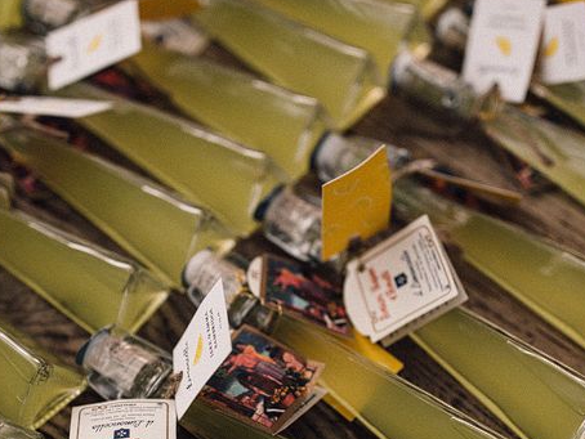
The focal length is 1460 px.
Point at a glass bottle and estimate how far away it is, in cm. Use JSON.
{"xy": [121, 201], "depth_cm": 72.2}
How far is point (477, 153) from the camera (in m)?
0.748
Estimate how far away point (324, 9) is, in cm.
80.3
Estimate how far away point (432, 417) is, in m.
0.636
